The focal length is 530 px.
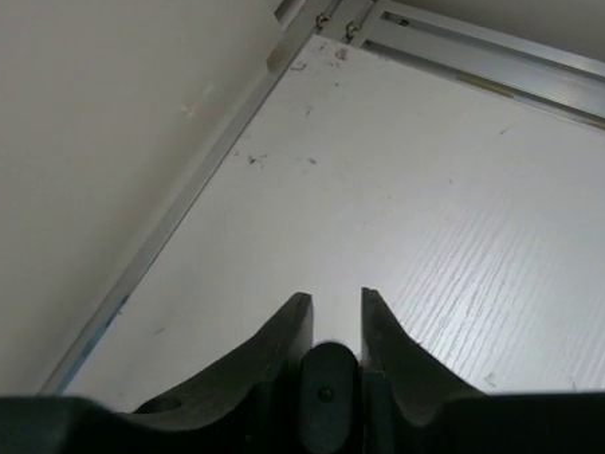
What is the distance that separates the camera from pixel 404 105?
1.177 ft

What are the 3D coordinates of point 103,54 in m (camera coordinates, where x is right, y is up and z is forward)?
(-0.115, 0.100, 0.321)

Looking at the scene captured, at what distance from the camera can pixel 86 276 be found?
382mm

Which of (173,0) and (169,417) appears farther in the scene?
(173,0)

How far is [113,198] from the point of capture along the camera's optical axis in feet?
1.223

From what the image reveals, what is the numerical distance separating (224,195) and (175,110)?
0.225 ft

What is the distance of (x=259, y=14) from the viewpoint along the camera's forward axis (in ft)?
1.319

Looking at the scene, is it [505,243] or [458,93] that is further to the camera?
[458,93]

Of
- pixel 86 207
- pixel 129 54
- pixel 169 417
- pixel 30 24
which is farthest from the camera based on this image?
pixel 86 207

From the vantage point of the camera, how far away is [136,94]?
0.350 m

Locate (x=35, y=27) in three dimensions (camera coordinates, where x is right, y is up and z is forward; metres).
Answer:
(-0.136, 0.102, 0.285)

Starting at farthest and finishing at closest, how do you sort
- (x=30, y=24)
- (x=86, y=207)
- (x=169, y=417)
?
(x=86, y=207), (x=30, y=24), (x=169, y=417)

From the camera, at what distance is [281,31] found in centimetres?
42.6

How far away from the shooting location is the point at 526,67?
35.7 centimetres

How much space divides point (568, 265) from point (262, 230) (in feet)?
0.627

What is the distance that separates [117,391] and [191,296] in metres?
0.075

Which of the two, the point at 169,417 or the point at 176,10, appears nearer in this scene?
the point at 169,417

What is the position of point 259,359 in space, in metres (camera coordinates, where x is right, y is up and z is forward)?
(-0.008, -0.024, 0.096)

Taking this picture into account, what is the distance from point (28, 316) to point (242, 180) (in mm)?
164

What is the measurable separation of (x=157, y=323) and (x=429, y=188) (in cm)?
19.7

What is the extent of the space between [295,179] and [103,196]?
0.418 feet

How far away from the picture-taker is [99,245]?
381 millimetres

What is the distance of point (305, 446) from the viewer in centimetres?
8.9
